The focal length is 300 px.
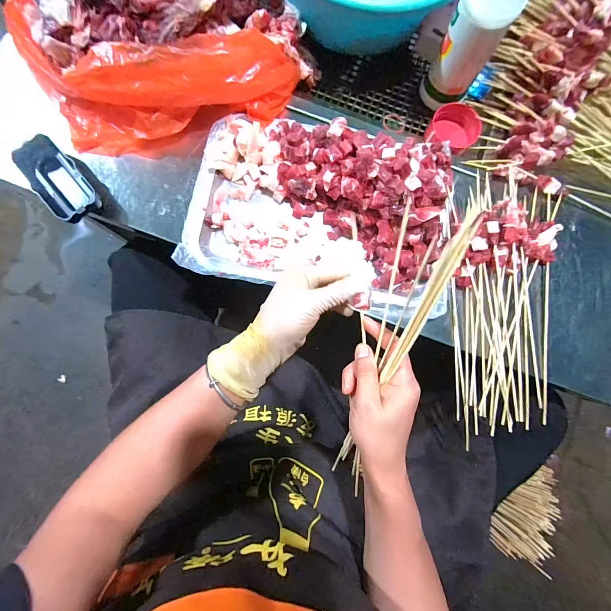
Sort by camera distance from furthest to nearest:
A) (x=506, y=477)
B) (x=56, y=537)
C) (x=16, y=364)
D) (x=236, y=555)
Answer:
(x=16, y=364) → (x=506, y=477) → (x=236, y=555) → (x=56, y=537)

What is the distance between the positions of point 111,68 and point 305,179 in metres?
0.233

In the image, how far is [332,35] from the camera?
42.5 cm

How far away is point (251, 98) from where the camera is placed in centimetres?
36.5

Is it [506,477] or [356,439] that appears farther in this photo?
[506,477]

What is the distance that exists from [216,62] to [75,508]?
1.451 feet

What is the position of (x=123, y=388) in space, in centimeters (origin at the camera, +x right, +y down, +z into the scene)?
(-24.2, 11.1, 40.0)

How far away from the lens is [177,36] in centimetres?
33.5

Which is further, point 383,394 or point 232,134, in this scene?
point 232,134

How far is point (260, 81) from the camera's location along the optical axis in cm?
35.9

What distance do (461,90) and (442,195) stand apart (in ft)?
0.554

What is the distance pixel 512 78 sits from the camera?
390 millimetres

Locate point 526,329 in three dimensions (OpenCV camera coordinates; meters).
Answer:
(0.271, 0.029, 0.369)

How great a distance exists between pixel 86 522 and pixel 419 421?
1.361ft

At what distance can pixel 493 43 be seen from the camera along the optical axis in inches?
13.60

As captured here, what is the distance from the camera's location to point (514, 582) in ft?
3.726

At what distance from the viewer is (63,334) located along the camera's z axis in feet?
2.964

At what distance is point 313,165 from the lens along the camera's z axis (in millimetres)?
360

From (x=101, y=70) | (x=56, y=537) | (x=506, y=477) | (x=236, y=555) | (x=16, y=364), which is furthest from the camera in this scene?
(x=16, y=364)

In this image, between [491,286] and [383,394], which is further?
[491,286]

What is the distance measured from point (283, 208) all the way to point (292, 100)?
153mm

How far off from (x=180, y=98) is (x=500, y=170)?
41.6 centimetres

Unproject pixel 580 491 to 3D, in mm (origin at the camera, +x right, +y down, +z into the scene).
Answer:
(953, 644, 1039)
